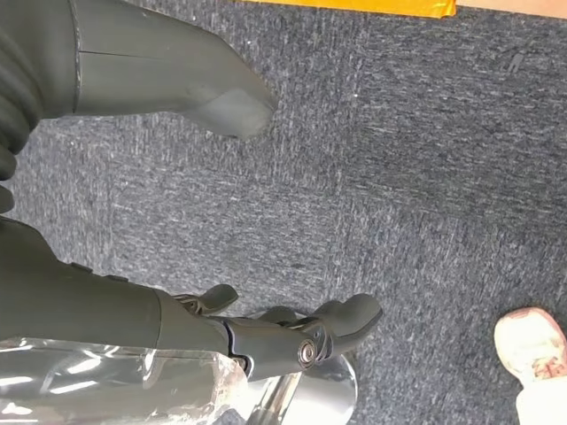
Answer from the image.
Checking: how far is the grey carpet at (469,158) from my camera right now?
It's roughly 63.3 centimetres from the lens.

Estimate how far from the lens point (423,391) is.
It's roughly 77.8 centimetres from the lens.

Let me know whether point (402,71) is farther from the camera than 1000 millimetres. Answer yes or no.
no

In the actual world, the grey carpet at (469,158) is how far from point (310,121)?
Straight line: 27.3 centimetres.

